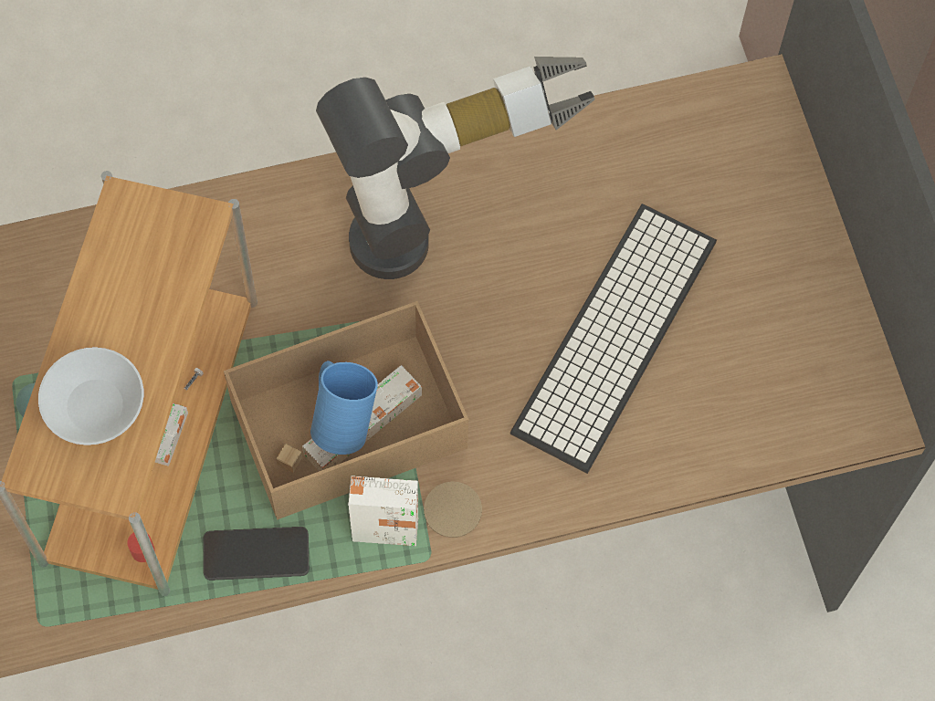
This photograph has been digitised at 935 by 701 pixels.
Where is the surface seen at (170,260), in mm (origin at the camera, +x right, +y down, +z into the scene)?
(-404, -122, 2840)

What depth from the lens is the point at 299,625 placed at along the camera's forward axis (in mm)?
3869

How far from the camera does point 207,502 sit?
10.023 feet

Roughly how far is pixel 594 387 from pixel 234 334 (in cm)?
54.8

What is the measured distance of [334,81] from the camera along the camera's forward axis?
170.15 inches

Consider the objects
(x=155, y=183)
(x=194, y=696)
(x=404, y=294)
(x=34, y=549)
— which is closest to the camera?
(x=34, y=549)

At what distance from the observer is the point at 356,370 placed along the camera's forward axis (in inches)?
118.12

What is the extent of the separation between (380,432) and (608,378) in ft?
1.151

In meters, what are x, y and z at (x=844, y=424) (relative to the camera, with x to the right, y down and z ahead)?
(0.563, 0.111, 3.120)

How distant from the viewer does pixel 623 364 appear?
123.38 inches

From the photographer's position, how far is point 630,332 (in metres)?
3.158

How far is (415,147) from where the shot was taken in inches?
116.32

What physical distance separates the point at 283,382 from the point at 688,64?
157.3cm

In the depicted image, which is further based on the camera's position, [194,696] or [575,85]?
[575,85]

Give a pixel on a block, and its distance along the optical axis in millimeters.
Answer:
(288, 457), 3052 millimeters

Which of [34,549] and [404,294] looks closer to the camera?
[34,549]

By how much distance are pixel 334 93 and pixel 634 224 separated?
2.009ft

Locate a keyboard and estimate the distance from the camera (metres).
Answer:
[613, 339], 3.153 metres

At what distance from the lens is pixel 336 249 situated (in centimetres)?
322.0
